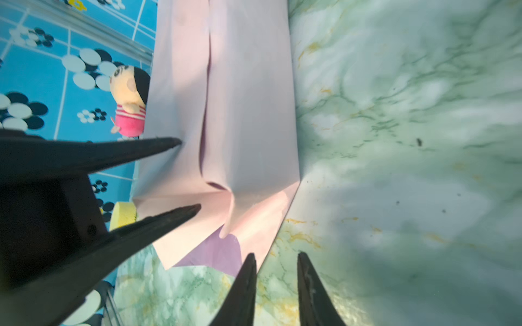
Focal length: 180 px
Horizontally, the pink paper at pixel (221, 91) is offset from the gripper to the left.
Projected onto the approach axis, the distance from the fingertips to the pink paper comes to 0.037 m.
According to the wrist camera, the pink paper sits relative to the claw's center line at 0.075 m up.
